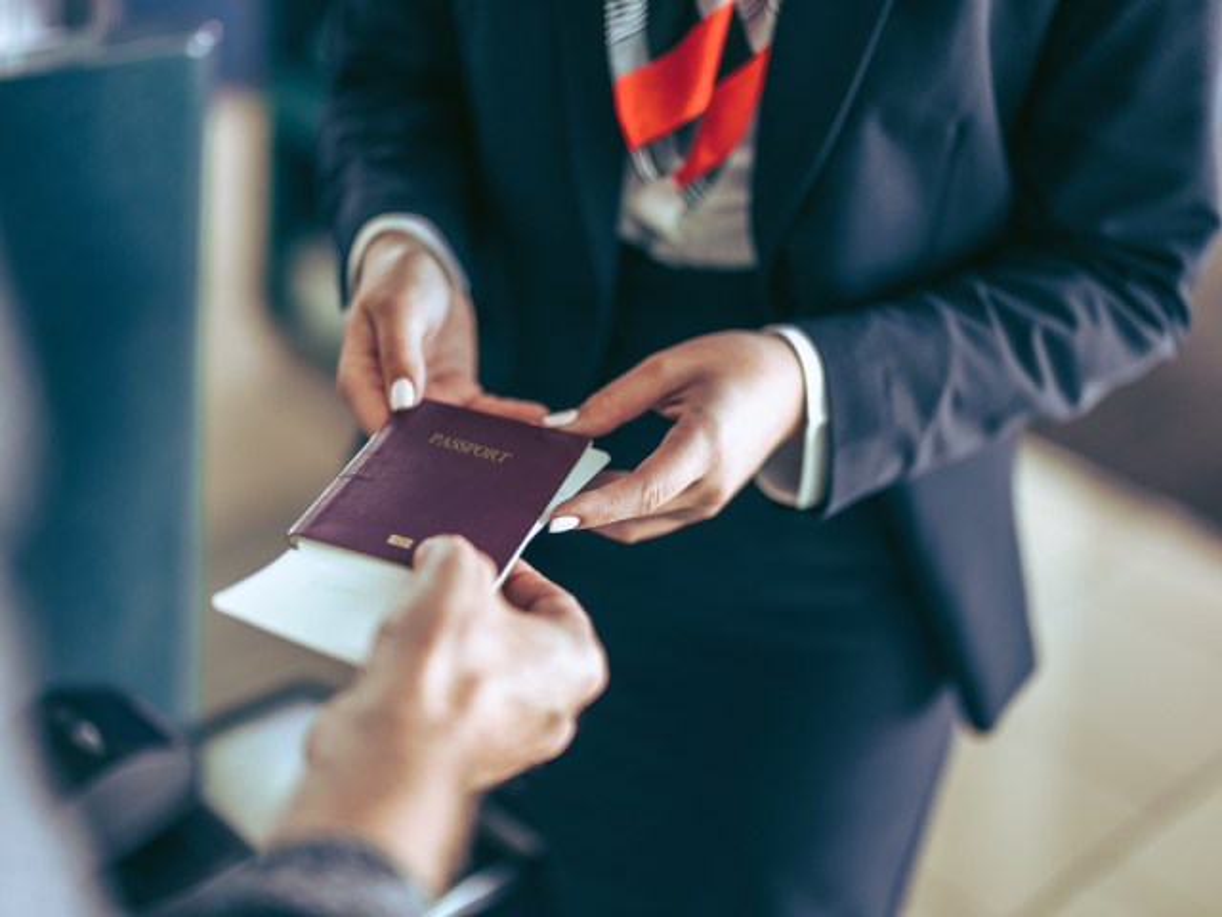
1. From the camera's point of view, is the passport cover or the spot at [1156, 182] farther away? Use a full sentence.
Between the spot at [1156, 182] and the passport cover, the object deeper in the scene is the spot at [1156, 182].
2. How far is the passport cover at [445, 486] located from the spot at [1156, 182] (inches)? Use a full sentence.
The segment joining the passport cover at [445, 486] and the spot at [1156, 182] has a length of 14.2 inches.
3. what is distance of the spot at [919, 537] to the camera
Report lengths in inches. Use a full sentence.
The spot at [919, 537] appears at a camera distance of 38.9 inches.
